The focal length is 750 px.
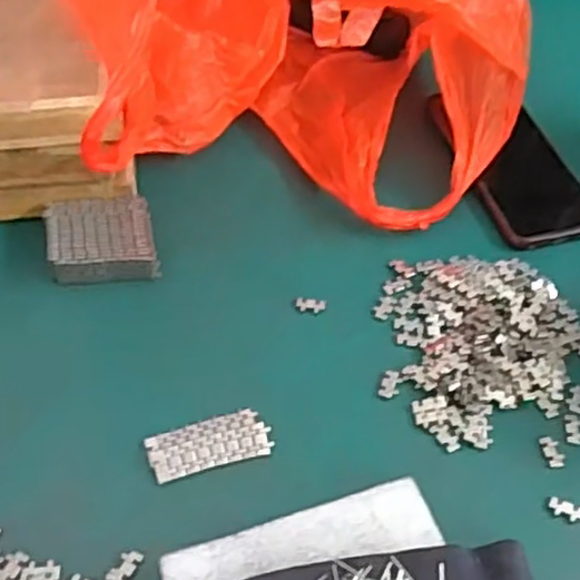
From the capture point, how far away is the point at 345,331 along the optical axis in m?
0.472

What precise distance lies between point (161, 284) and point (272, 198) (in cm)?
10.5

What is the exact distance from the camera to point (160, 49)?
0.512 meters

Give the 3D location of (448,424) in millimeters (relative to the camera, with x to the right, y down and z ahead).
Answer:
(91, 78, 429)

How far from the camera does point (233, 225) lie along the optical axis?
0.518 metres

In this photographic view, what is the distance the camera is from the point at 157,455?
406 mm

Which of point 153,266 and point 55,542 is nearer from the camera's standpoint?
point 55,542

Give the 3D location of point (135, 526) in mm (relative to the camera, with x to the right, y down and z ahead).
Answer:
(-79, 121, 387)

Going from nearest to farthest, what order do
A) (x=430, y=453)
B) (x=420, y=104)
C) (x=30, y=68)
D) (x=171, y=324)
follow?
1. (x=430, y=453)
2. (x=171, y=324)
3. (x=30, y=68)
4. (x=420, y=104)

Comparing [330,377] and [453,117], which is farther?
[453,117]

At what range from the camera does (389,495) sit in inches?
15.39

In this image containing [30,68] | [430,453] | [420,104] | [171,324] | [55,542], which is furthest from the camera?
[420,104]

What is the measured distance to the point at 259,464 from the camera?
1.354ft

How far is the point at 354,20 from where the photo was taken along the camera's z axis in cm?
55.1

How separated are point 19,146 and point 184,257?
4.75 inches

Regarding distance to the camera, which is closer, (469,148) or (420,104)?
(469,148)

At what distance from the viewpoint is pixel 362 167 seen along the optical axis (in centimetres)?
52.2

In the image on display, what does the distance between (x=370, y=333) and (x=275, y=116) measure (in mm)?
205

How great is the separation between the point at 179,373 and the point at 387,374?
12.4 centimetres

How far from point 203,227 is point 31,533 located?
0.734ft

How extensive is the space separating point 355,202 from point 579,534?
0.251 metres

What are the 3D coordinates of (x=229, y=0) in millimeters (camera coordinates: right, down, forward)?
(-42, -205, 541)

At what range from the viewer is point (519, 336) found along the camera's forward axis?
464mm
